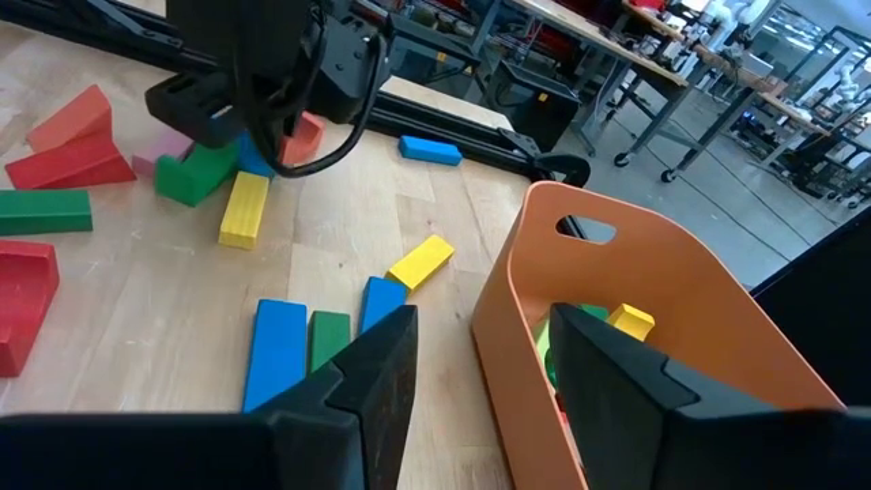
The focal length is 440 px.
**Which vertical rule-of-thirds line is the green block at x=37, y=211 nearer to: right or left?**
left

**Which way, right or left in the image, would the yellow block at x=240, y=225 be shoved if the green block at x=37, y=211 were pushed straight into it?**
right

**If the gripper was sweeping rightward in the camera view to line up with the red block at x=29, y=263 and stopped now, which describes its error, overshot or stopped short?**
overshot

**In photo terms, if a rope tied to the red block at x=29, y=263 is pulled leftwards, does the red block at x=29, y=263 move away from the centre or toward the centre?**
away from the centre

